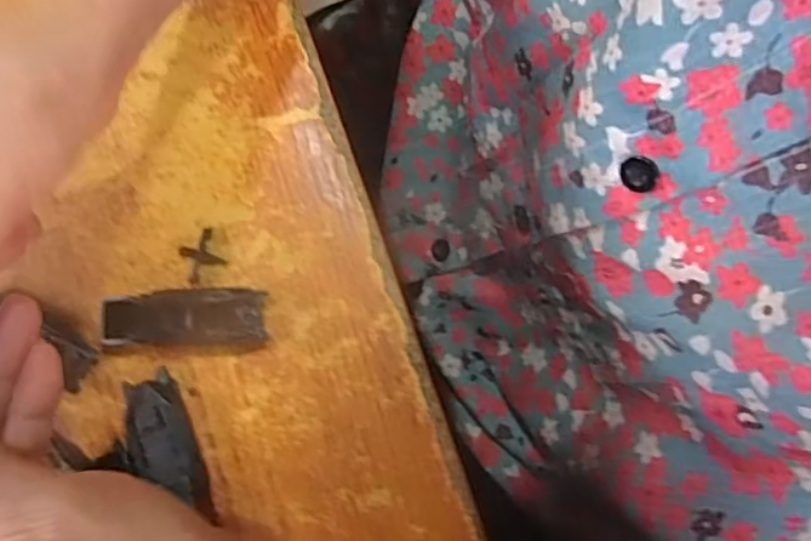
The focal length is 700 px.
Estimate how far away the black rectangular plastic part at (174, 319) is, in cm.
28.2
